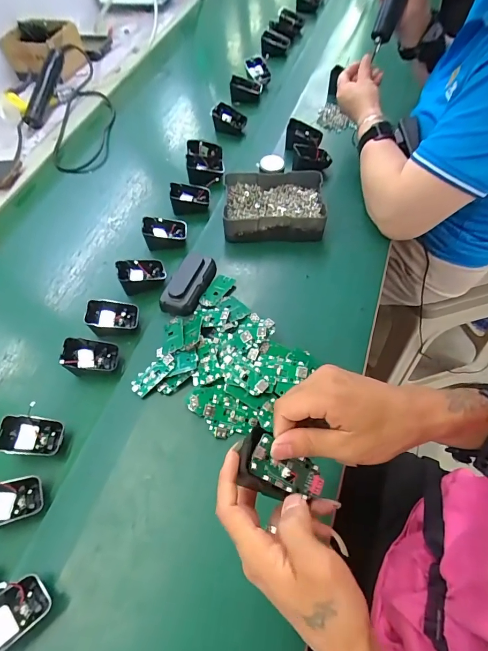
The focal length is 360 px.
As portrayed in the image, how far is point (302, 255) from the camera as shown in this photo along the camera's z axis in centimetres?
59.8

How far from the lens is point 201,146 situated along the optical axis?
0.73 m

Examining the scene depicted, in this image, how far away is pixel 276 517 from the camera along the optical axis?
278 mm

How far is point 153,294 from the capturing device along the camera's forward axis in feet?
1.84

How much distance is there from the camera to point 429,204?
542 millimetres

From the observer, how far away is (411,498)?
52.6 cm

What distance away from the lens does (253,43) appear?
4.133 feet

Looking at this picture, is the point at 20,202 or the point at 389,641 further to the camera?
the point at 20,202

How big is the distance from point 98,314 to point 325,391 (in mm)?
374

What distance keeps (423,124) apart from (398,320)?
40.8cm

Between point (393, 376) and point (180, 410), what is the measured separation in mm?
728

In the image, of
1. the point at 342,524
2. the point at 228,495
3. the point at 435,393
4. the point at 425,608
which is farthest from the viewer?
the point at 342,524

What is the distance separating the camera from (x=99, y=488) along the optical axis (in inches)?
15.20

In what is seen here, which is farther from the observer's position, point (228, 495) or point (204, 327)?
point (204, 327)

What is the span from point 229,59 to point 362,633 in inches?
61.99

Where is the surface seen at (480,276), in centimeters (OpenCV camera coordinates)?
(47.8, -9.3, 76.0)

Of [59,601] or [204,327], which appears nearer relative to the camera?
[59,601]

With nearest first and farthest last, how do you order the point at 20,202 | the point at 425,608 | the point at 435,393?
1. the point at 435,393
2. the point at 425,608
3. the point at 20,202

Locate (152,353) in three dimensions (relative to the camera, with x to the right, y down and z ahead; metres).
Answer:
(-0.122, 0.040, 0.485)

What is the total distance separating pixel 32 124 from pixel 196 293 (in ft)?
2.15

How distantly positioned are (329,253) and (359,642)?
1.637 ft

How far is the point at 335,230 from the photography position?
599mm

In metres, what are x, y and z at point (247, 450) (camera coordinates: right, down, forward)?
(0.003, 0.095, 0.264)
